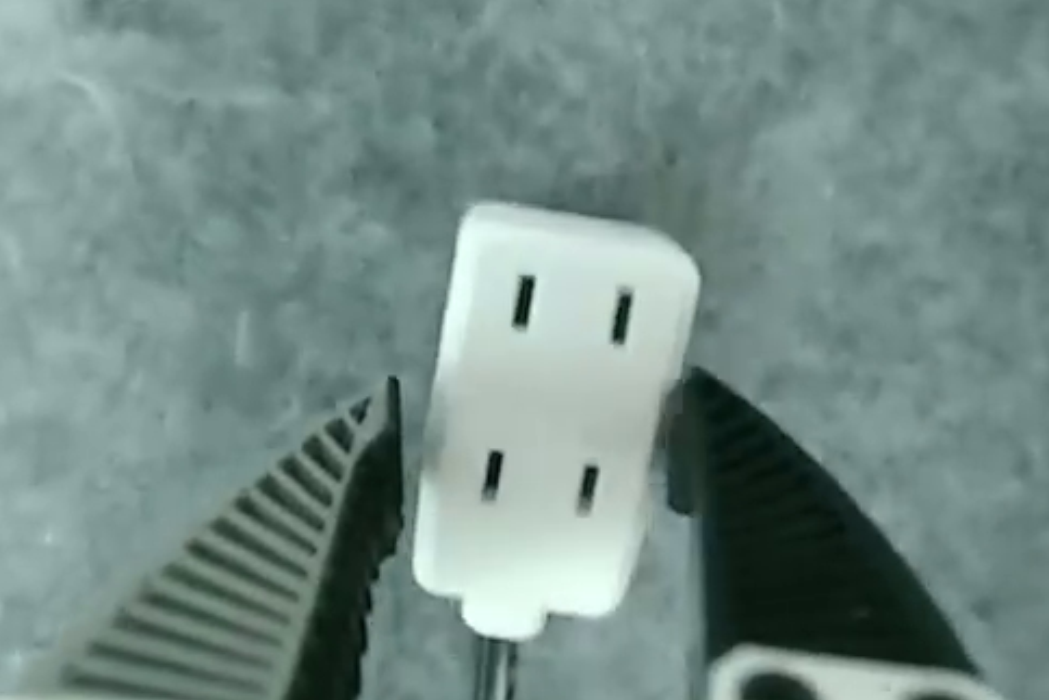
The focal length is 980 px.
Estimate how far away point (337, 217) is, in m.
0.135
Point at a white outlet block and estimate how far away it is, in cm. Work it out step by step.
Position in the image: (553, 369)
Edge pixels: (514, 641), (585, 217)
Span in pixels = √((585 - 514)² + (641 - 217)²) = 430 px
Physical span ≈ 5.2 cm
Distance from the camera = focal length × physical span / span in pixels = 980 × 5.2 / 430 = 11.9 cm
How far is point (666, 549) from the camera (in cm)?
14.1
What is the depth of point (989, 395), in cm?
14.2
